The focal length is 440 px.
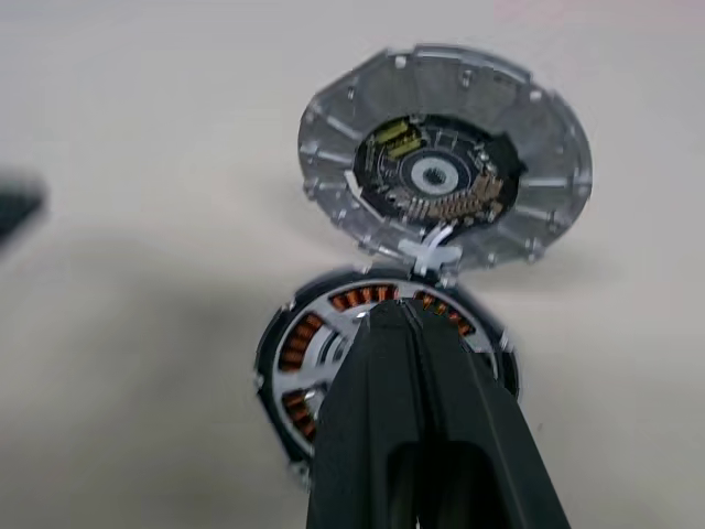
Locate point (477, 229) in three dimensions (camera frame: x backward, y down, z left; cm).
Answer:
(-16.2, -1.3, -4.8)

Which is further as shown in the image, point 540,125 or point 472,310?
point 472,310

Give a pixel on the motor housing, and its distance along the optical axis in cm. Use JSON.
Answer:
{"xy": [277, 380], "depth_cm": 15.3}

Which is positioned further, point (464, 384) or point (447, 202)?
point (447, 202)

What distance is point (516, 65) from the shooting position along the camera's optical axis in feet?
0.37

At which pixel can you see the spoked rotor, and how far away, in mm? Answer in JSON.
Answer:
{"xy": [322, 353], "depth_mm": 159}

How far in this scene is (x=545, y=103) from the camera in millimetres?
118

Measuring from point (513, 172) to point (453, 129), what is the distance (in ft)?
0.08

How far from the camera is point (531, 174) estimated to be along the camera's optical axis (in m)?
0.14

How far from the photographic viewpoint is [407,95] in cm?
12.6

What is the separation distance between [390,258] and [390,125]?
0.06 metres

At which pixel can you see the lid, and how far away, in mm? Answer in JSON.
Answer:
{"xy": [540, 144], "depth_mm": 130}

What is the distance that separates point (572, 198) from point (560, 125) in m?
0.03

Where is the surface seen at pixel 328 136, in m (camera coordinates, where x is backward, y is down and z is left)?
(-0.145, -0.043, 0.007)

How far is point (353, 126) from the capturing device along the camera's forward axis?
14.0 centimetres

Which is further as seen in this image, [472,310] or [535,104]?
[472,310]

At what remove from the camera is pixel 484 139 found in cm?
13.3

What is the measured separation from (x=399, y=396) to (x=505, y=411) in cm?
1.6

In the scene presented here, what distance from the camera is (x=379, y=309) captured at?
0.292 feet

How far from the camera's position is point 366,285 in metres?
0.18
